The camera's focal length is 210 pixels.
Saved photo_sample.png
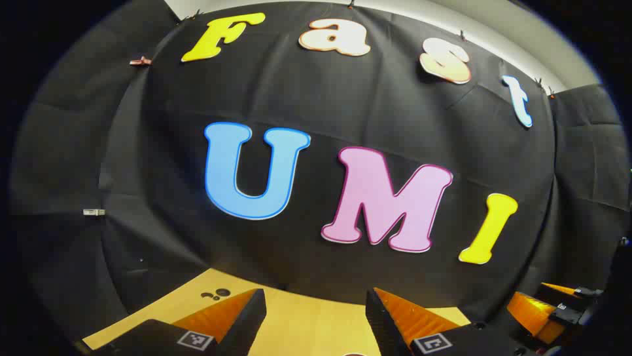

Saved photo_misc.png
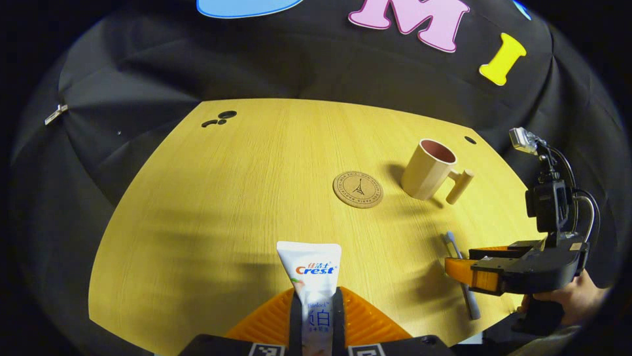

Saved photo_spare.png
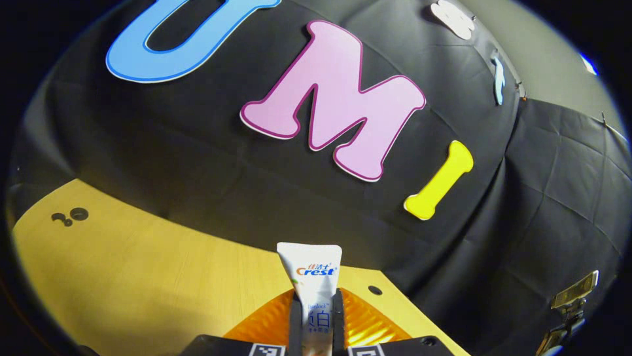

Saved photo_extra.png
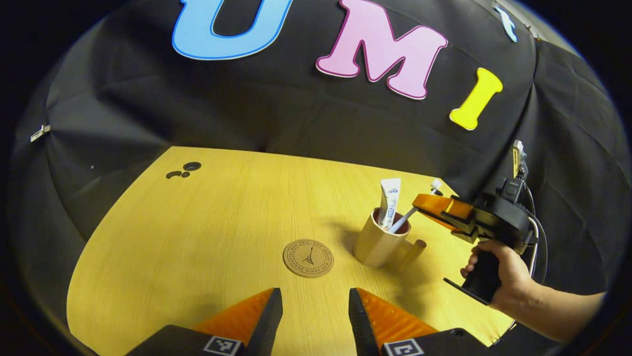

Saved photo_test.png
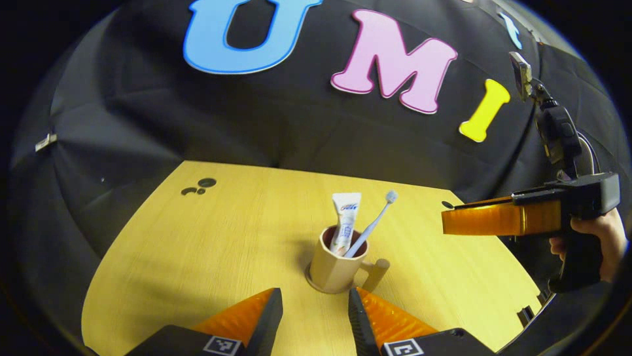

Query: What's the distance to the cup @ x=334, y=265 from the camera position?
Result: 270 mm, roughly.
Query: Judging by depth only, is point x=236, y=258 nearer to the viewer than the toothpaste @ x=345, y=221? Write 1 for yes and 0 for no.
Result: 0
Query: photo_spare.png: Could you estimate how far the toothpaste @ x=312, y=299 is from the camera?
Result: Depth: 109 mm.
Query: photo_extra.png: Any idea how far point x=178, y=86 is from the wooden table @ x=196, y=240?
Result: roughly 490 mm
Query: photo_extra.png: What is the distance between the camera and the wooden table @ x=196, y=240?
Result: It's 327 mm away.
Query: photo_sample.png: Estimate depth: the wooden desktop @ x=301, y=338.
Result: Estimated at 425 mm.
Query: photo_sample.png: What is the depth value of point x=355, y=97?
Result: 553 mm, roughly.
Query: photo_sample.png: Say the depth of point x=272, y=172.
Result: About 595 mm from the camera.
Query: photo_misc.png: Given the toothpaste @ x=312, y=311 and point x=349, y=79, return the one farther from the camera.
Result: The farther one is point x=349, y=79.
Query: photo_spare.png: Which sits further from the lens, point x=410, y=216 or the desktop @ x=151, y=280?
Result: Farther: point x=410, y=216
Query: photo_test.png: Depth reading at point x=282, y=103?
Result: 545 mm from the camera.
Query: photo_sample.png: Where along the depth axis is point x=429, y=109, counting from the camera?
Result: 535 mm, roughly.
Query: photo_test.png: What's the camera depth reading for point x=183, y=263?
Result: Roughly 298 mm.
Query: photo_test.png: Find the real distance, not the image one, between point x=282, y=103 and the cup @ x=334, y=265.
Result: I'd say 482 mm.
